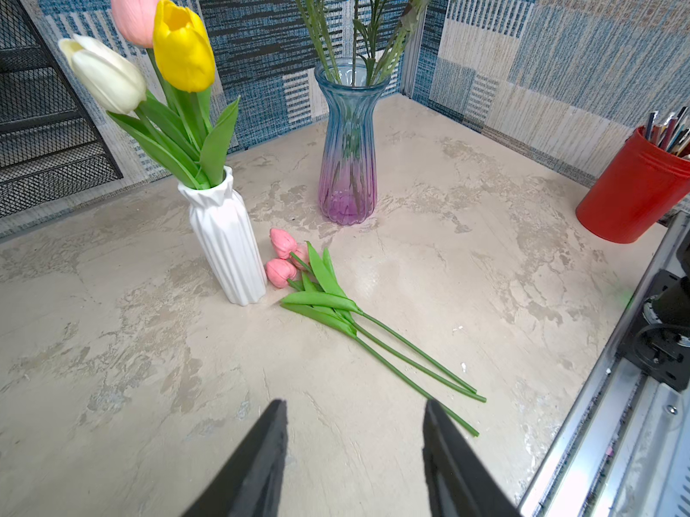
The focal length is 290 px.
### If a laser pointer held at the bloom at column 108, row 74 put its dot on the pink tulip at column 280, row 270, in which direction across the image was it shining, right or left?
right

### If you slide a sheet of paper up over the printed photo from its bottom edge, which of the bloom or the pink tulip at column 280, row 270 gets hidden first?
the pink tulip

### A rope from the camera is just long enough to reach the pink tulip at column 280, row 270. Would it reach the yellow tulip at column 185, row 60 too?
yes

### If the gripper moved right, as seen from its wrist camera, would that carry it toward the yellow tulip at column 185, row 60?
no

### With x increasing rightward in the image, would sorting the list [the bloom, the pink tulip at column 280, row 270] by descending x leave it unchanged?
no

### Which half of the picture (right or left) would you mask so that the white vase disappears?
left

